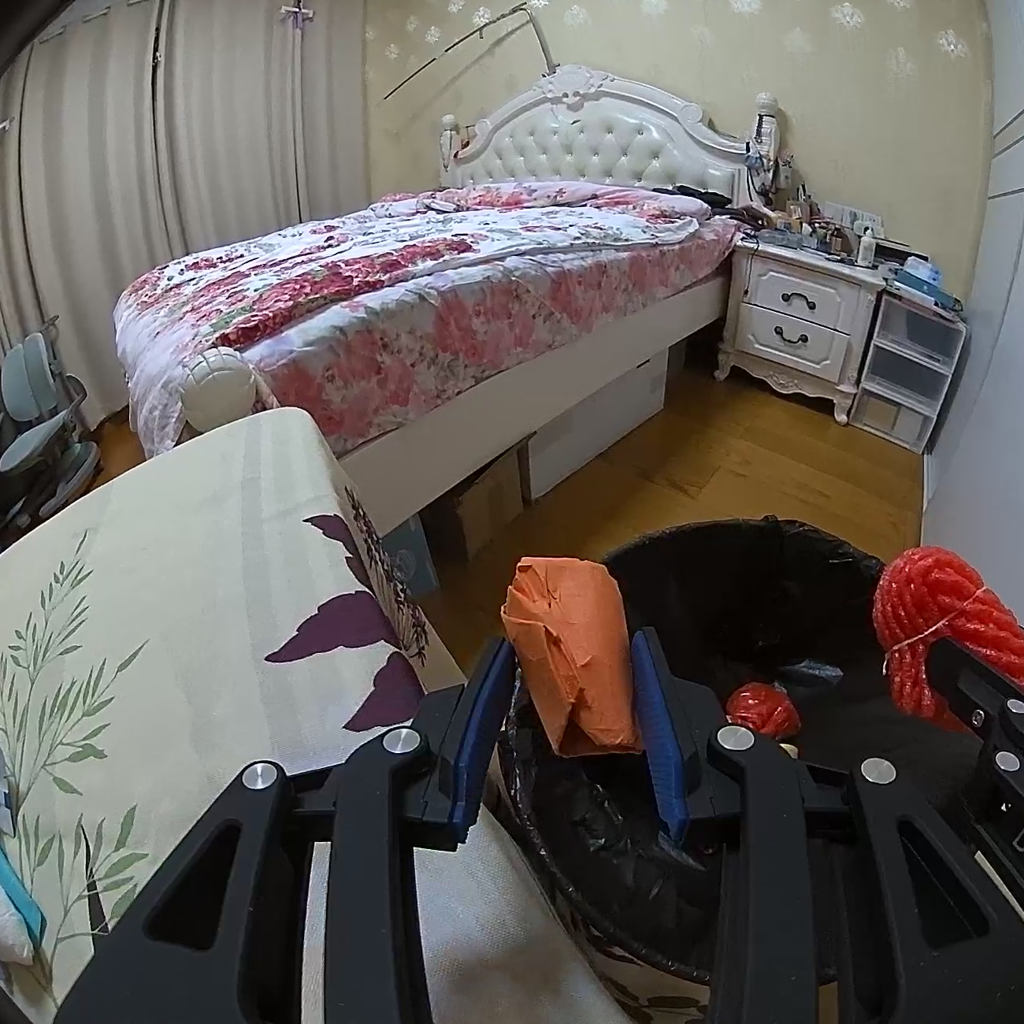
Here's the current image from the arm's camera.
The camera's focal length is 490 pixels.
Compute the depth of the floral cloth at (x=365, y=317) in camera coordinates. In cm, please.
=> 55.0
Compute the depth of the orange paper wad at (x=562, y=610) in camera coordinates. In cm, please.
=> 11.5
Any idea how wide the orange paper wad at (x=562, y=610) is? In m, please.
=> 0.026
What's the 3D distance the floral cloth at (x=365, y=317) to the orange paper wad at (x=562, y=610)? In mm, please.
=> 587
